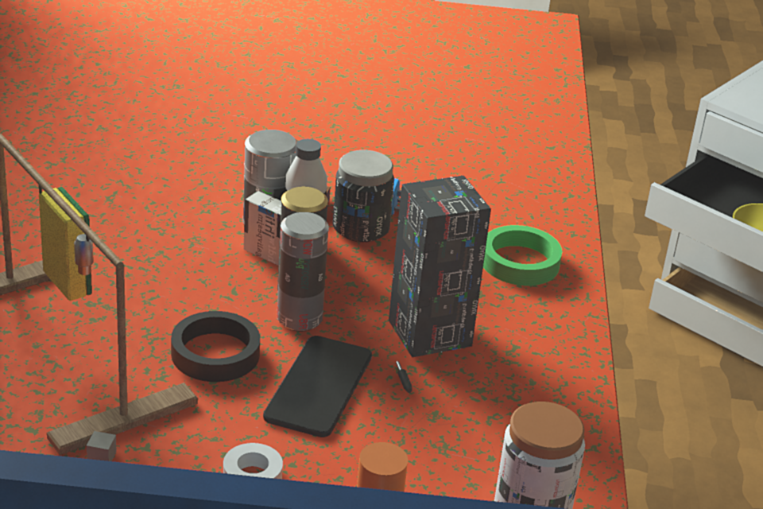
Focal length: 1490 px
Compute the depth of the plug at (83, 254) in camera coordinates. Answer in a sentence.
In this image, the depth of the plug at (83, 254) is roughly 1.50 m.
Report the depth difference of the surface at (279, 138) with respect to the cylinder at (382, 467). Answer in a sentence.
The front-to-back separation from the cylinder at (382, 467) back to the surface at (279, 138) is 0.39 m.
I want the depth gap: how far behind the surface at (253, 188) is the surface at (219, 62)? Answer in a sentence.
With the surface at (253, 188) set to zero depth, the surface at (219, 62) sits at 0.42 m.
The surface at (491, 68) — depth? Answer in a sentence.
The distance from the camera to the surface at (491, 68) comes out to 2.31 m.
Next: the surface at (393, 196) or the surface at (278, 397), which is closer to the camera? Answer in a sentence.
Of the surface at (393, 196) and the surface at (278, 397), nearest the camera position is the surface at (278, 397).
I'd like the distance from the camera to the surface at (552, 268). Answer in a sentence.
The image puts the surface at (552, 268) at a depth of 1.83 m.
